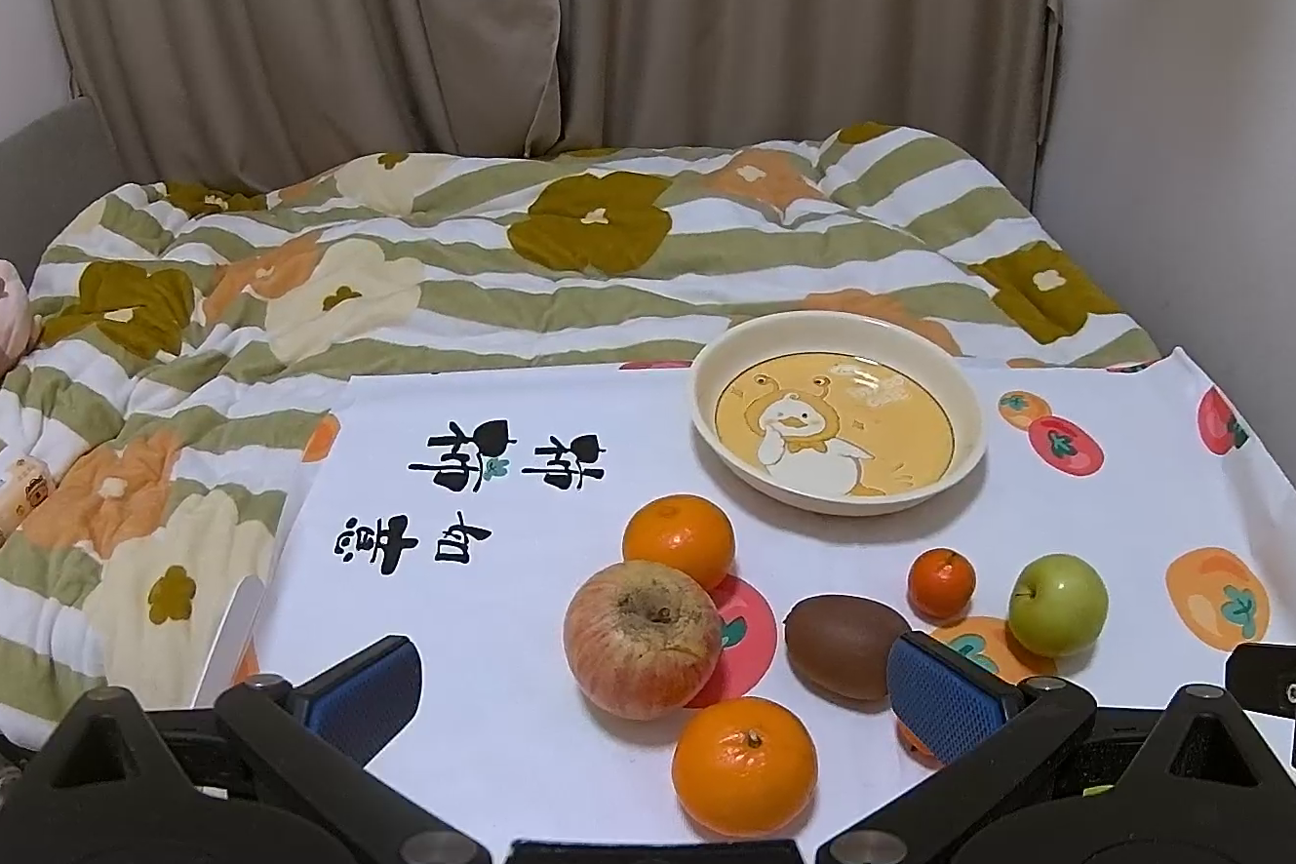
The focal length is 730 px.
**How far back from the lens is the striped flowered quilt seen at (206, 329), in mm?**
The striped flowered quilt seen at (206, 329) appears at a camera distance of 963 millimetres.

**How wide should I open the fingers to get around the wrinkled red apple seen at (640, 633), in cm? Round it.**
Measured across, the wrinkled red apple seen at (640, 633) comes to 7 centimetres.

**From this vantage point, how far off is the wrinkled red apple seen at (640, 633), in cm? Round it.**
From the viewpoint of this photo, the wrinkled red apple seen at (640, 633) is 30 centimetres away.

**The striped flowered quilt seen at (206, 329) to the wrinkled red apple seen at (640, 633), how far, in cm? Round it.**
As the crow flies, the striped flowered quilt seen at (206, 329) to the wrinkled red apple seen at (640, 633) is 100 centimetres.

